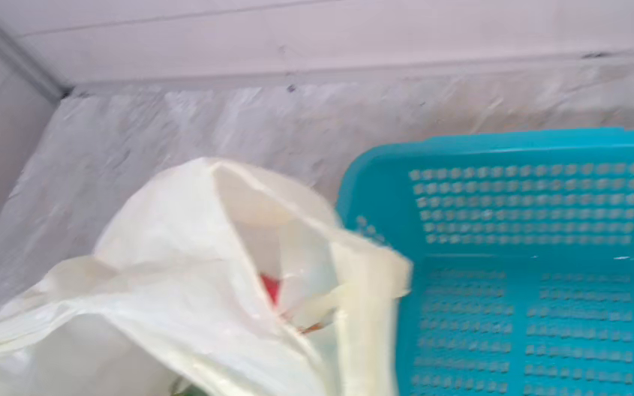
Q1. In this photo, does the surface at <244, 8> lie less than 1000 mm from the point the shot was taken from? Yes or no?
A1. yes

Q2. From this vantage point, how far off is the surface at <547, 325>?
A2. around 363 mm

Q3. camera-to-surface at <186, 29> minus camera-to-surface at <487, 200>?
A3. around 284 mm

Q4. Along the viewing direction, how far away is the surface at <563, 173>?
A4. around 332 mm

Q5. Distance of the surface at <631, 85> from the lens?
A5. around 452 mm

Q6. Estimate how far from the lens the surface at <244, 320> is.
A6. around 214 mm

Q7. How far is the surface at <487, 200> away from the surface at <547, 325>?
A7. around 104 mm

Q8. The surface at <244, 320> and the surface at <631, 85>: distance?
A8. around 435 mm

